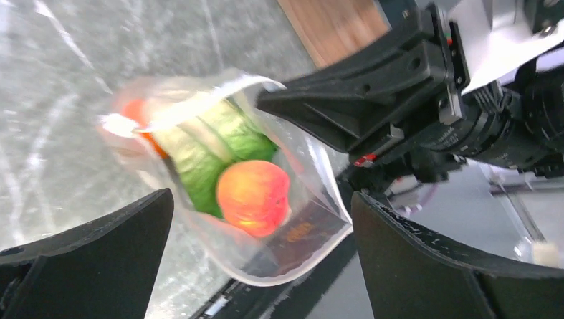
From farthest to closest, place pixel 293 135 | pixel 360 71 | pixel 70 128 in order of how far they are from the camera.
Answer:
pixel 70 128
pixel 293 135
pixel 360 71

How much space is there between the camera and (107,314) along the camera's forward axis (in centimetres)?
9.0

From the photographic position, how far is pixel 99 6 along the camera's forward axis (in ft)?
1.323

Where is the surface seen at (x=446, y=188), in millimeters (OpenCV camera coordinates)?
(356, 63, 673)

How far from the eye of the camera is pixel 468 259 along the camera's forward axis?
0.073m

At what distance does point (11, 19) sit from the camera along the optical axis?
1.159ft

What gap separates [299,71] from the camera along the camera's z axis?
1.784ft

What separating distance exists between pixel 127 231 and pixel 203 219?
169mm

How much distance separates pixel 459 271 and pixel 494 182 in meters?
0.837

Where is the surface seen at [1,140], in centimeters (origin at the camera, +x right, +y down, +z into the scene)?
(-30.9, -2.1, 32.9)

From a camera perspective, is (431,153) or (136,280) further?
(431,153)

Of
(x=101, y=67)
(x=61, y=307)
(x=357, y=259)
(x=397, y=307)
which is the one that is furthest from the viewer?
(x=357, y=259)

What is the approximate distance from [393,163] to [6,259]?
548 mm

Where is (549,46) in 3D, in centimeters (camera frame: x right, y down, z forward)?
(12.5, -5.3, 14.7)

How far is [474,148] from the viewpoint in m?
0.218

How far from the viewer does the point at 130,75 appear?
16.04 inches

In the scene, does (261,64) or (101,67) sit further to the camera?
(261,64)

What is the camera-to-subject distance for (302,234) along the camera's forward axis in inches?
11.98

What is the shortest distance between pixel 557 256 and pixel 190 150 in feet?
2.798

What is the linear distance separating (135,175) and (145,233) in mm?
303

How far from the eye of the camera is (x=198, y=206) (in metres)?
0.317

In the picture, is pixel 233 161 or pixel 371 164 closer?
pixel 371 164

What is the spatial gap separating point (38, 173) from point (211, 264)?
0.764 feet
